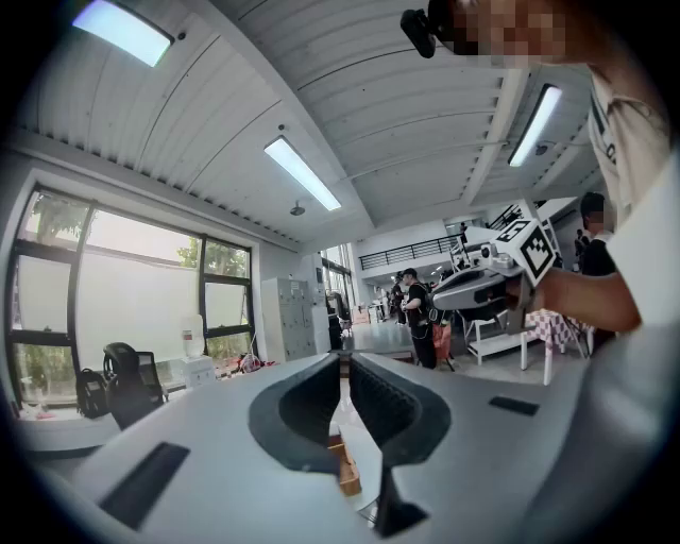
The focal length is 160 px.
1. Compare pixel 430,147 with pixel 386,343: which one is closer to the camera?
Pixel 430,147.
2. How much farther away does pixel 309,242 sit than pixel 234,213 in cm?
162 centimetres.
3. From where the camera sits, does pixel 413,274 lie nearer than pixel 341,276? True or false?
True.
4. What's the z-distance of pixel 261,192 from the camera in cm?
200 centimetres.
